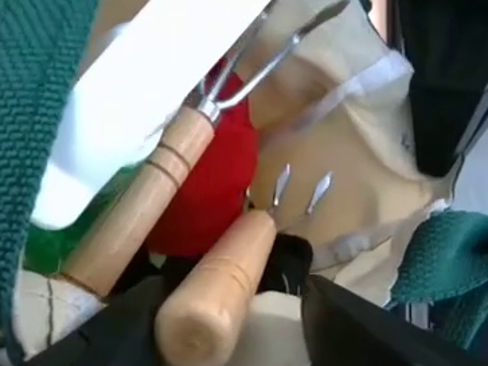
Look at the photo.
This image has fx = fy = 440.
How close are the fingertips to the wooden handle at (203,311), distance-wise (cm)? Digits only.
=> 2.2
